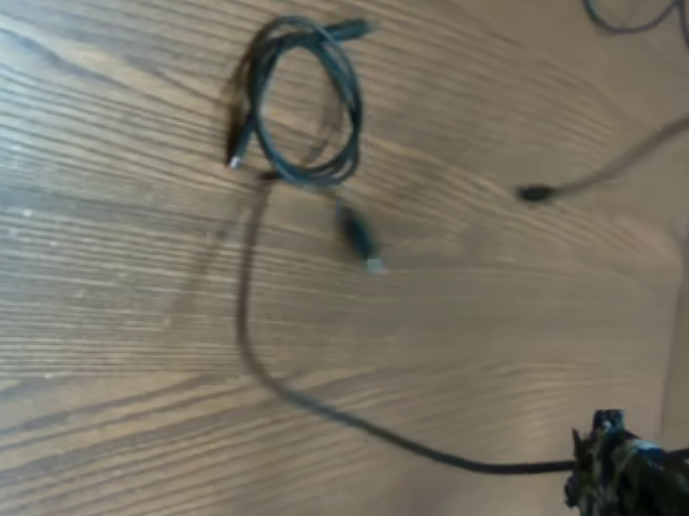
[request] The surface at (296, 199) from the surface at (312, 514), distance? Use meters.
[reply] 0.221
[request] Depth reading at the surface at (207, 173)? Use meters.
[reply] 0.359
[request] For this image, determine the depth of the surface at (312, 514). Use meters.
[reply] 0.462
